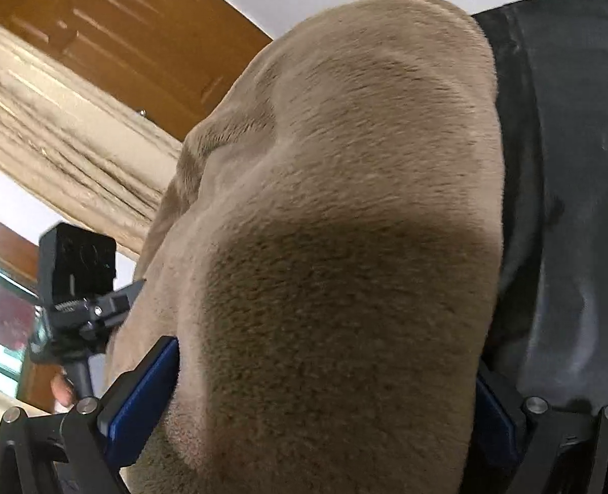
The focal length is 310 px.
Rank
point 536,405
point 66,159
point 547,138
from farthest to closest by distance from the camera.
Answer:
point 66,159 > point 547,138 > point 536,405

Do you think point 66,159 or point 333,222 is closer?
point 333,222

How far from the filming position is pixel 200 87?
1.111m

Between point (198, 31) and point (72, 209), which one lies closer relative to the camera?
point (72, 209)

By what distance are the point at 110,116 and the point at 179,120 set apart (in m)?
0.317

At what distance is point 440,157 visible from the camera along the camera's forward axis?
0.071m

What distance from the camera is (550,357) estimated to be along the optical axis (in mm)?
90

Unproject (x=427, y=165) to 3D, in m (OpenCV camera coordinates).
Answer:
(0.030, -0.020, 0.070)

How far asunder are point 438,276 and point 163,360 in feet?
0.278

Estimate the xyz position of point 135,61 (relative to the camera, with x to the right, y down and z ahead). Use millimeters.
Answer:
(-653, -706, 923)

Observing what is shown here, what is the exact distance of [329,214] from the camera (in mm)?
68

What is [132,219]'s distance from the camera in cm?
87.0

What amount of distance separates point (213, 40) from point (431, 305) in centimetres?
149.4

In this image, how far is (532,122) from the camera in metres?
0.141

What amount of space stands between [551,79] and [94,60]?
1.289 metres

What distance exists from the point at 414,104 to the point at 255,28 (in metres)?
1.641

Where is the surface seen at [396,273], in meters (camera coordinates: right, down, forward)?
(0.020, 0.006, 0.065)

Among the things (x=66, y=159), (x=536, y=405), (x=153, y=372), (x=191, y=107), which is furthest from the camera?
(x=191, y=107)

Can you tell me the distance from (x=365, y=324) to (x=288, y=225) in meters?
0.028

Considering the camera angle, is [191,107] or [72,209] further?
[191,107]

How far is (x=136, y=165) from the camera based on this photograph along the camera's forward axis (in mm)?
846

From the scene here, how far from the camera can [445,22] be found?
0.085 m

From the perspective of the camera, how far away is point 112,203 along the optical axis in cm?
82.6
